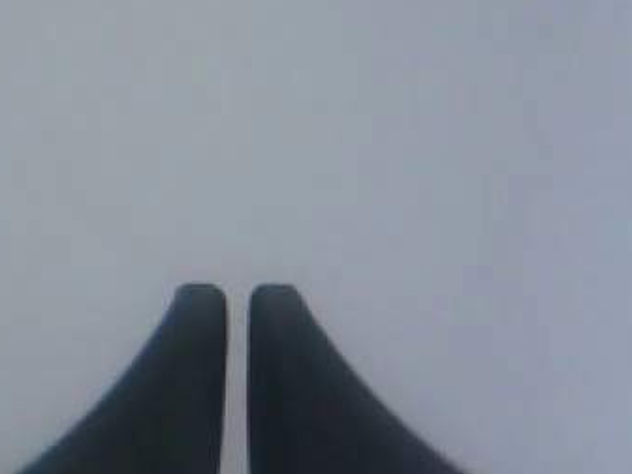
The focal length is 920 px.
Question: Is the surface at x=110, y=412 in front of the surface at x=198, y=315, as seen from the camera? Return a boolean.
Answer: true

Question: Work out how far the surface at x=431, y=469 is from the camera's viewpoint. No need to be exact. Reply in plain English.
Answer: 8 cm or so.

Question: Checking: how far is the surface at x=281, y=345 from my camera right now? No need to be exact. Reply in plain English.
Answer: 10 cm, roughly.

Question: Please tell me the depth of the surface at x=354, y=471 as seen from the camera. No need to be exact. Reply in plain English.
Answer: About 8 cm.

